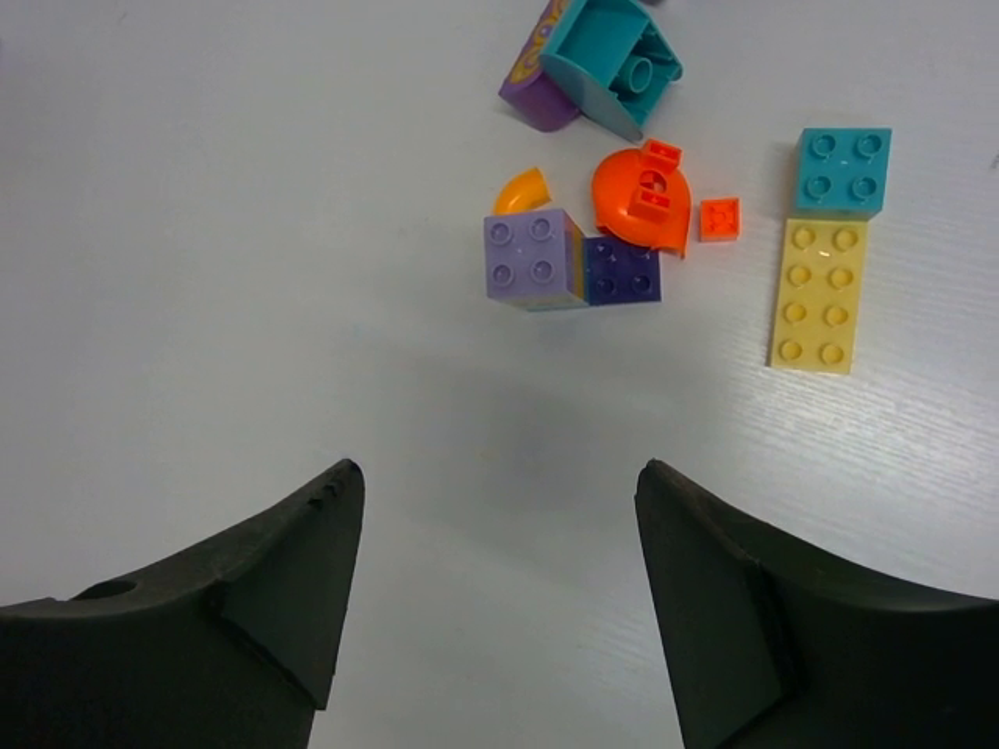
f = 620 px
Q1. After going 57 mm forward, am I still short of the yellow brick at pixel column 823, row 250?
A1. yes

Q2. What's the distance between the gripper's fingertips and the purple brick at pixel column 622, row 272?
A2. ~159 mm

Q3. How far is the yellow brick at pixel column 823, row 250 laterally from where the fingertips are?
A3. 135 mm right

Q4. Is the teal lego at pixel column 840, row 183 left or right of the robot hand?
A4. right

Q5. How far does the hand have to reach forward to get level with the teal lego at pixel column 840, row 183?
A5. ~131 mm

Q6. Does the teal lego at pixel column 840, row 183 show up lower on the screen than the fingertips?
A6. no

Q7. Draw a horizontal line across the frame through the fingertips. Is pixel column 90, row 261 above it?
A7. yes

